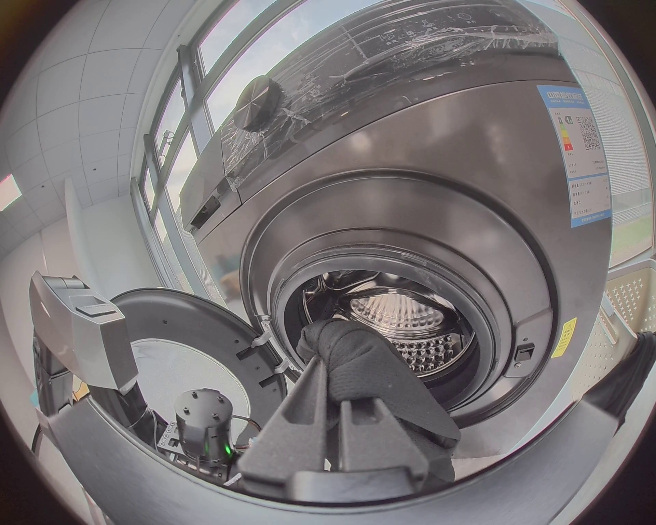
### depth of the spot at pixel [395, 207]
13.6cm

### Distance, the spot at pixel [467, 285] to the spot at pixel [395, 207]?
9.4cm

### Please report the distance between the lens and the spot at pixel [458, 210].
11.3cm

